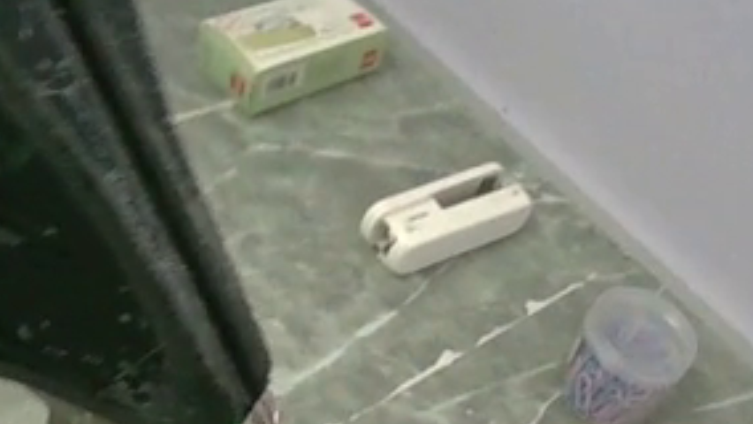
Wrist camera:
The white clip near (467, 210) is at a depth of 60.2 centimetres.
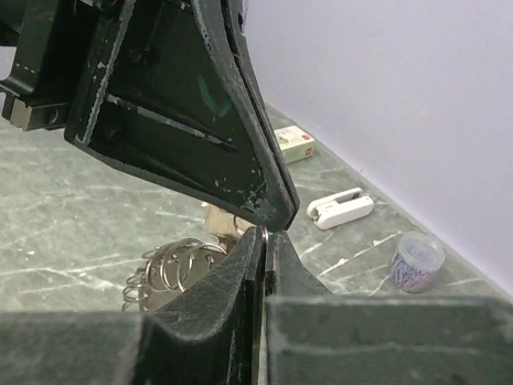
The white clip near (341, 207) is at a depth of 62.8 centimetres.
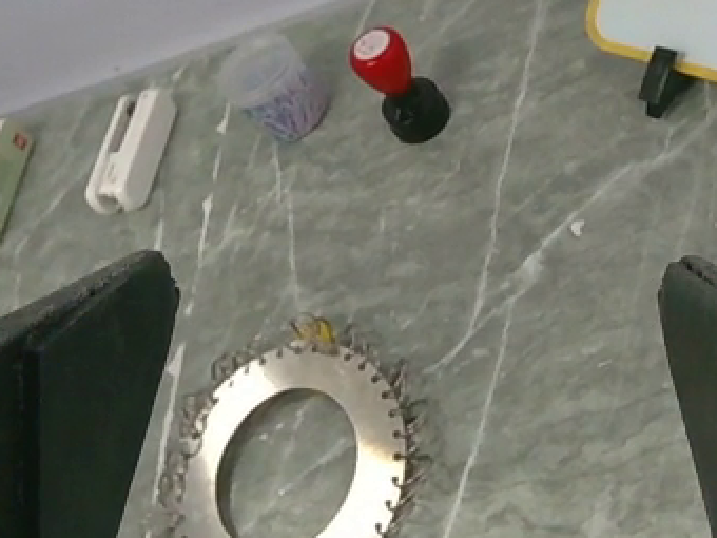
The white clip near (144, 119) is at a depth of 63.2 centimetres.
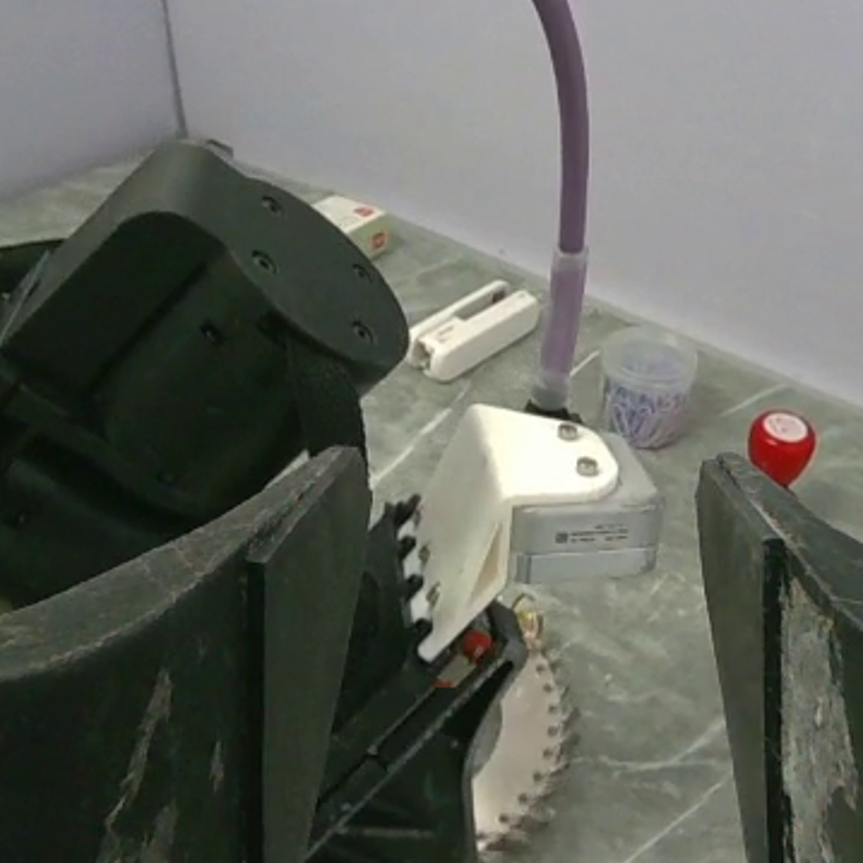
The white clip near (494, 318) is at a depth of 65.3 centimetres.
